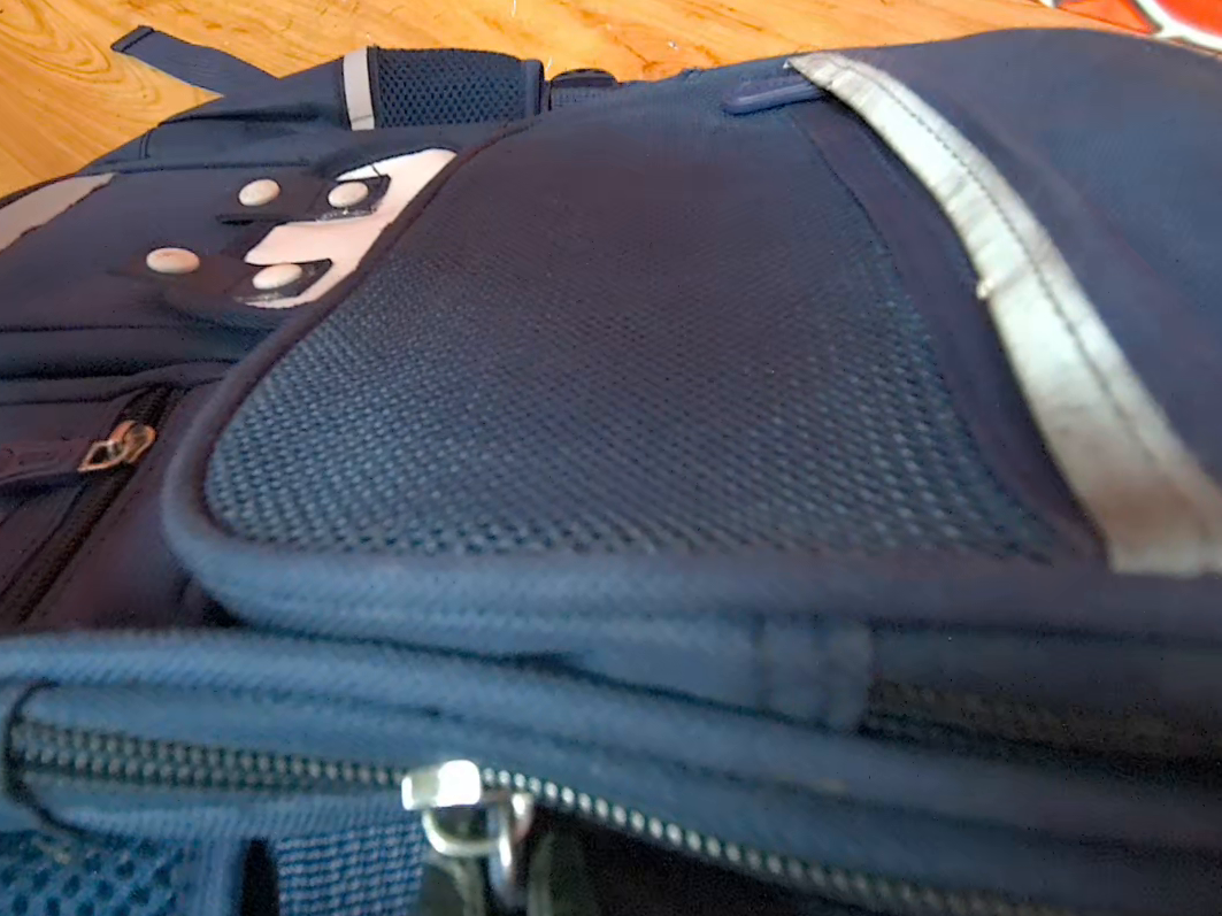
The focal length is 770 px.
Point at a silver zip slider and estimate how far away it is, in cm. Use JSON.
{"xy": [477, 821], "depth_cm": 8.0}
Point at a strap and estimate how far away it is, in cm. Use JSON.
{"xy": [193, 63], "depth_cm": 45.8}
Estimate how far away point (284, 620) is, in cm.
8.0
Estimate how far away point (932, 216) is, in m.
0.128
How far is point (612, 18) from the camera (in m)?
0.442
